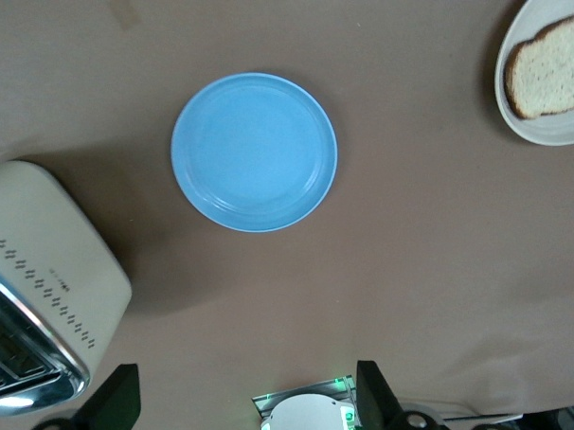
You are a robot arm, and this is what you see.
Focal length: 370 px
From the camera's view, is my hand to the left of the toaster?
no
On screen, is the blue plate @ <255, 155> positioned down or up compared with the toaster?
up
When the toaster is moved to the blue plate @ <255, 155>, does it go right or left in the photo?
right
